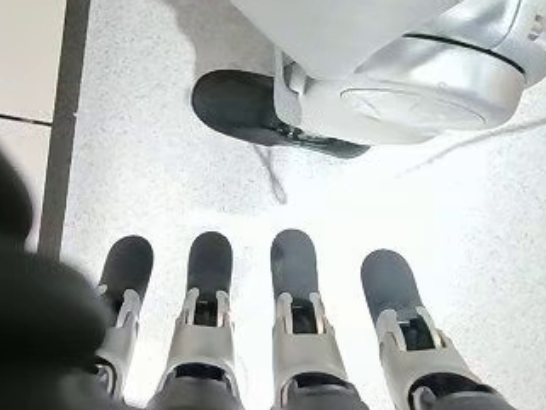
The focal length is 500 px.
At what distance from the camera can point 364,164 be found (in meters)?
0.541

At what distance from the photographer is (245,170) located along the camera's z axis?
0.545 metres

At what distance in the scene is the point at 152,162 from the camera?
1.791ft

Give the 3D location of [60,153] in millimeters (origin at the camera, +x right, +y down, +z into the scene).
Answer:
(-223, -55, 513)

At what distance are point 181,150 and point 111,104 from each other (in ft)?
0.298

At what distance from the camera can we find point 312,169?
1.786 feet

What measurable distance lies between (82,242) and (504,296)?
17.70 inches

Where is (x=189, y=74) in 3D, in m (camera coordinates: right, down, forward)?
(-0.089, -0.138, 0.539)

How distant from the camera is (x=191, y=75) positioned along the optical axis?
0.540m

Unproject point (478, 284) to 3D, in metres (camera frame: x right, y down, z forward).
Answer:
(0.206, 0.082, 0.542)

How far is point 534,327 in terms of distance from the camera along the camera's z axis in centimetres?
53.9

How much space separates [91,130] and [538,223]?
466 mm

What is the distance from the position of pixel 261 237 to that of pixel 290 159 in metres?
0.088

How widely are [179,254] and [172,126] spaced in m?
0.139

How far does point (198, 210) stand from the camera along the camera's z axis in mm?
549

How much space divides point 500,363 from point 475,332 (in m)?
0.040

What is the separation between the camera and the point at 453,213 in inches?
21.23

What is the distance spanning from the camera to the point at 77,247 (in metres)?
0.552
